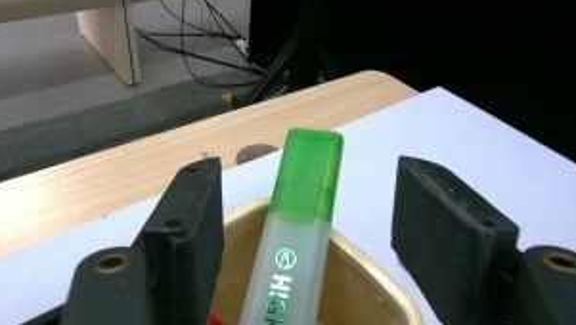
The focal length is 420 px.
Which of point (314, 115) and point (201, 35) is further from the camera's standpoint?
point (201, 35)

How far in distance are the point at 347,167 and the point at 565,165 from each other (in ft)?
0.71

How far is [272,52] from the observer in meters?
1.60

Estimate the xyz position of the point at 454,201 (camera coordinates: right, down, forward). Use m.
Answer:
(0.033, 0.008, 0.083)

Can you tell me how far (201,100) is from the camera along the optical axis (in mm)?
1631

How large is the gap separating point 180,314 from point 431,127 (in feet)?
1.31

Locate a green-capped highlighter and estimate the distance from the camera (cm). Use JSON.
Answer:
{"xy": [297, 247], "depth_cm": 13.0}

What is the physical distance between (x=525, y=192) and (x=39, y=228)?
1.310ft

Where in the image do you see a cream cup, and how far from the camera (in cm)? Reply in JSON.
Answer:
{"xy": [377, 312], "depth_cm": 15.3}

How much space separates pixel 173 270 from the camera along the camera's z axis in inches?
2.73

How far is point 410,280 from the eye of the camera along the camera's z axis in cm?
28.4

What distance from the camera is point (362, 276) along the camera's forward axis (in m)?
0.15

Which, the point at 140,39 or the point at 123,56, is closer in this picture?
the point at 123,56

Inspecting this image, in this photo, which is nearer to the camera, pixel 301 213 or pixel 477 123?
pixel 301 213

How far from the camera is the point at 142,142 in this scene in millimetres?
394

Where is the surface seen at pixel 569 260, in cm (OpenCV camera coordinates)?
(4.5, 1.6, 6.8)

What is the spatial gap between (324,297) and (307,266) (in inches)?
2.33

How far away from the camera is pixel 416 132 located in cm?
41.9

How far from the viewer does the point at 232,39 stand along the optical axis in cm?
201.7
